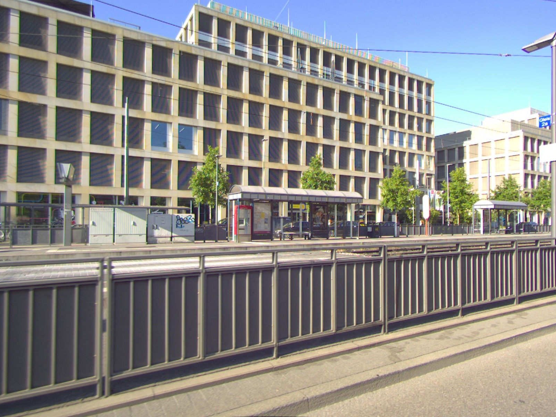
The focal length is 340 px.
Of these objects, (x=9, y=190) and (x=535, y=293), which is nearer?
(x=535, y=293)

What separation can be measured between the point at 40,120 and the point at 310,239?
26865 millimetres

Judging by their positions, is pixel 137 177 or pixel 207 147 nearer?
pixel 207 147

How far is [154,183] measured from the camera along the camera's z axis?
113 ft

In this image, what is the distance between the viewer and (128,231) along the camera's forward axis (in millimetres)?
16329

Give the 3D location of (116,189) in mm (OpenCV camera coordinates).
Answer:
(-15381, -1744, 32393)

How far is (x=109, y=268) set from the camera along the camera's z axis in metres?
9.76

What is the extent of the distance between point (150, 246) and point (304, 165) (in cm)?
3199

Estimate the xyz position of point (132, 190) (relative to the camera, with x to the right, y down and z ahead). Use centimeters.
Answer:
(-1421, -170, 3305)

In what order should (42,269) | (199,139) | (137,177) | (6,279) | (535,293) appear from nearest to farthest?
(535,293) < (6,279) < (42,269) < (137,177) < (199,139)

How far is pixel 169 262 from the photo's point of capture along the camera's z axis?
11.4 metres

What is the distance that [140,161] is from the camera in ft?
111

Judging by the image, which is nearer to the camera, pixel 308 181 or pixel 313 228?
pixel 313 228

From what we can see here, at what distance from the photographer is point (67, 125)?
30.7 meters

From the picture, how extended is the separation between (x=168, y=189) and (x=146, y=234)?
62.3ft

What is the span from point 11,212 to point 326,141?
34682mm

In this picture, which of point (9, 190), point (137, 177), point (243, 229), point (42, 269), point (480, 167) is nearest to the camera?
point (42, 269)

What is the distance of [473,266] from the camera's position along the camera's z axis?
482 cm

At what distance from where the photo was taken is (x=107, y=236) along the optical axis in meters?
15.9

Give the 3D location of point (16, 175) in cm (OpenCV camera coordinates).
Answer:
(-2221, -268, 2870)

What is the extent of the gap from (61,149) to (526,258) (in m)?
34.7

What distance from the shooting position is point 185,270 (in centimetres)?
968

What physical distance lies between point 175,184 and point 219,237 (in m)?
18.5
